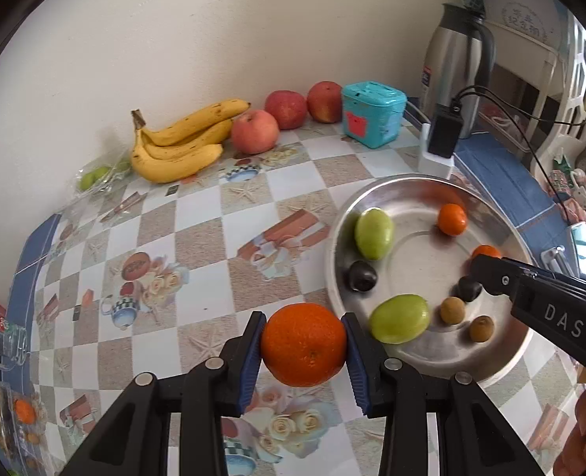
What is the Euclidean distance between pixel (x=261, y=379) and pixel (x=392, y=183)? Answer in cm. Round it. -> 23 centimeters.
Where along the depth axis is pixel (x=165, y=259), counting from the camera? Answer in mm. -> 260 millimeters.
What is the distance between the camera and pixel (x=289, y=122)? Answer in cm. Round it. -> 37 centimeters.
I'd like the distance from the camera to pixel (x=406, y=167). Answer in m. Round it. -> 0.30 meters.
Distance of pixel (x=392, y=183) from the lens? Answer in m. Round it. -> 0.24 meters.
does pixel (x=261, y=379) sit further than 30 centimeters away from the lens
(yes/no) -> No.
